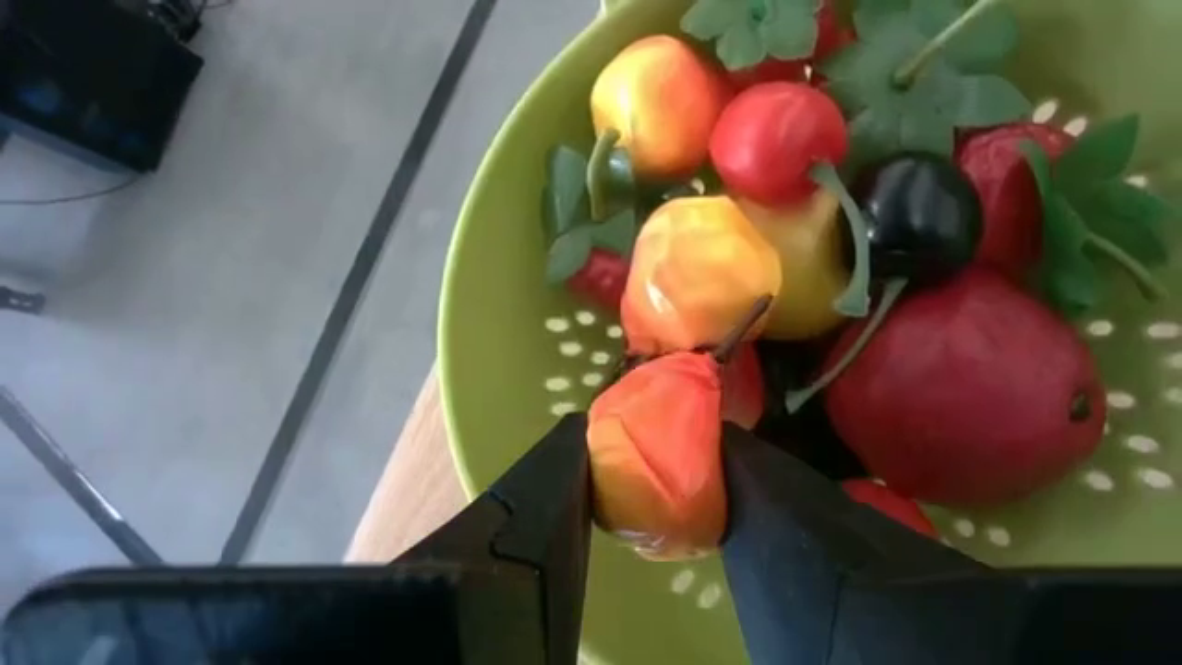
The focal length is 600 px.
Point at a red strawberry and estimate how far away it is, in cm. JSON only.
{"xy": [990, 159], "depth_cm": 11.1}
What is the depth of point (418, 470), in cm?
21.5
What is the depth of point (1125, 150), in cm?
10.5
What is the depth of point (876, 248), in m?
0.11
